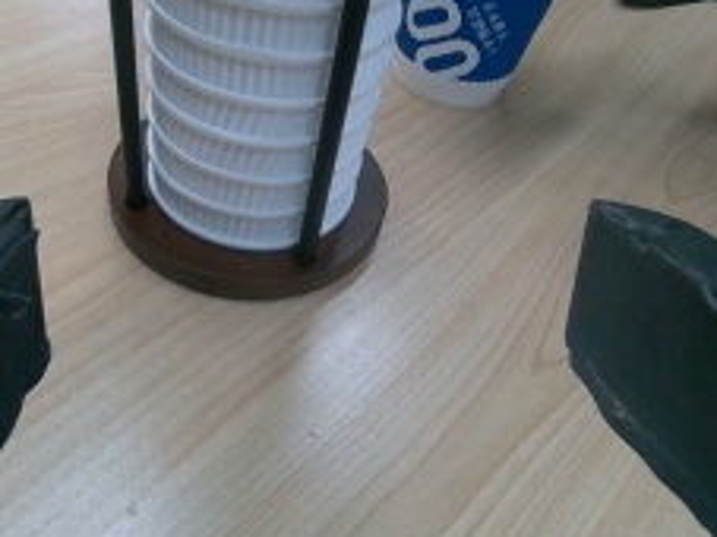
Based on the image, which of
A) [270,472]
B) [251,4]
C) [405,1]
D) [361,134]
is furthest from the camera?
[405,1]

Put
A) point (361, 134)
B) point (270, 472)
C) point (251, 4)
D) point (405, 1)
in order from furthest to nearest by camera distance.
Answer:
point (405, 1) → point (361, 134) → point (270, 472) → point (251, 4)

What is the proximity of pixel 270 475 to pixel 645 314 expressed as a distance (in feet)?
0.433

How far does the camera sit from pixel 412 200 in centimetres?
28.7

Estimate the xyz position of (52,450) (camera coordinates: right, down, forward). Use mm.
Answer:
(-87, 52, 186)

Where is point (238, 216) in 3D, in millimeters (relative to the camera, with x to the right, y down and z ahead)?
(-40, -17, 223)

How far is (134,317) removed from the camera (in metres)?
0.221

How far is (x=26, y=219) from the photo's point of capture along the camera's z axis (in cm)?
9.1

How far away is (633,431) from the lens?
9.6 cm

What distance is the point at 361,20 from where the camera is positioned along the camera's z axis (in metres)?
0.171

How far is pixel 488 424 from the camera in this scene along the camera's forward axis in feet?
0.731

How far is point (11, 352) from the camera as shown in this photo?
0.086 metres

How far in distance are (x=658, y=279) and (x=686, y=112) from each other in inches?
12.85

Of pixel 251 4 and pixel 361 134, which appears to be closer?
pixel 251 4

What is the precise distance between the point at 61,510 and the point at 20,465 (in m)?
0.018

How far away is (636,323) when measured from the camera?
93mm

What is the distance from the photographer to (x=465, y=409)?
225mm

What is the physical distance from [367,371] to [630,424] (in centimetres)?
13.5

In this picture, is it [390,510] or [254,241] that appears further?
[254,241]

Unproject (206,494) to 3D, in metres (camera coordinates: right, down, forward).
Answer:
(-0.042, 0.063, 0.188)

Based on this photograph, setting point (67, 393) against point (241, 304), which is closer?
point (67, 393)

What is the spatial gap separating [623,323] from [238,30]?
4.98 inches

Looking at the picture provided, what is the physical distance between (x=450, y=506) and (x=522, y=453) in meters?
0.031
